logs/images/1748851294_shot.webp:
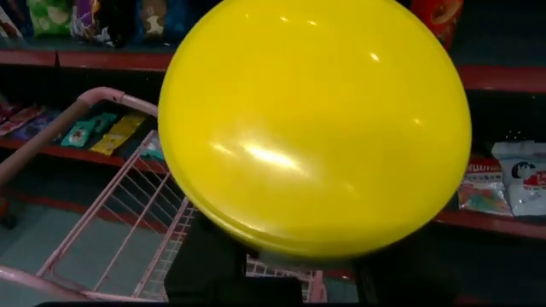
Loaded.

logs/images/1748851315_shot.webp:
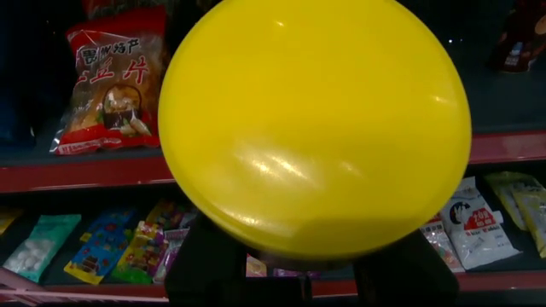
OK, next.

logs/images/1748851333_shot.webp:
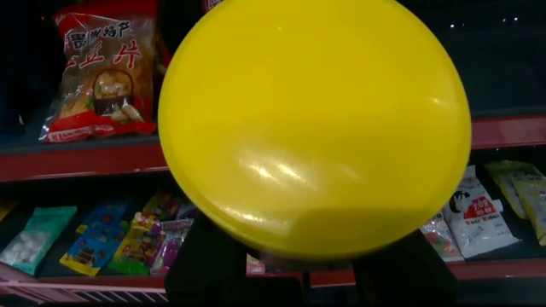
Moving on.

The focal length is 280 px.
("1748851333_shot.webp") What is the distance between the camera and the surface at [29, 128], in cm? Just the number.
47.5
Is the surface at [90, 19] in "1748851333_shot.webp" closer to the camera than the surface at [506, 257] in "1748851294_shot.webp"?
yep
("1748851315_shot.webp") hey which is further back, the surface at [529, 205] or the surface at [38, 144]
surface at [529, 205]
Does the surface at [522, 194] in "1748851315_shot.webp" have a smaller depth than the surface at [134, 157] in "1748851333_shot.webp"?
nope
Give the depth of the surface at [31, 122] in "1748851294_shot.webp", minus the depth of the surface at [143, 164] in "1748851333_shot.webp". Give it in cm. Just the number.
90.3
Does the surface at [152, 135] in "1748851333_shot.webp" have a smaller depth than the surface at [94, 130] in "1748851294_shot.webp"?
yep
